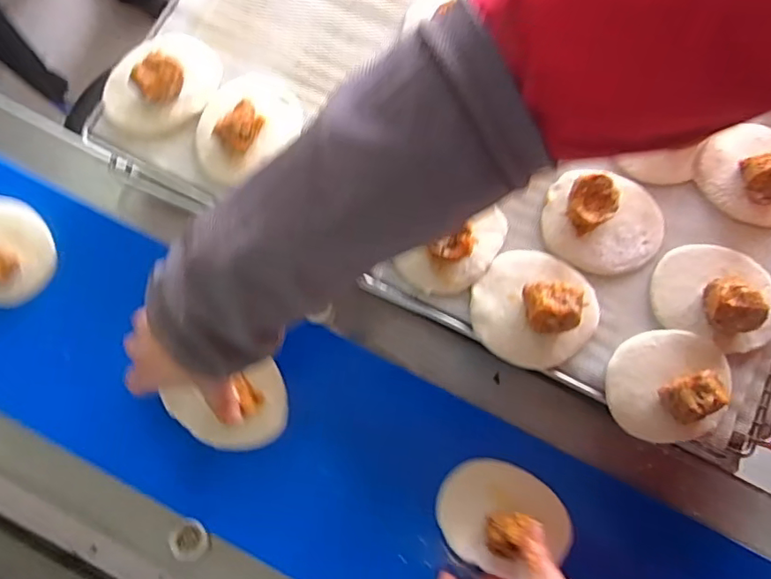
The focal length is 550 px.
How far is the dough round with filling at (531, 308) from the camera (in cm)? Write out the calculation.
Endpoints: (469, 311), (600, 311)
True span ≈ 10.3 cm
Span in pixels = 600 - 469 = 131 px
Depth = focal length · true span / span in pixels = 550 · 10.3 / 131 = 43.2 cm
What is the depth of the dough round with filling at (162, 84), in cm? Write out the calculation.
Endpoints: (105, 85), (219, 85)
True span ≈ 10.0 cm
Span in pixels = 219 - 105 = 114 px
Depth = focal length · true span / span in pixels = 550 · 10.0 / 114 = 48.2 cm
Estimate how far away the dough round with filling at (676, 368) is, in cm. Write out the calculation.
Endpoints: (604, 386), (732, 386)
True span ≈ 9.8 cm
Span in pixels = 732 - 604 = 128 px
Depth = focal length · true span / span in pixels = 550 · 9.8 / 128 = 42.1 cm
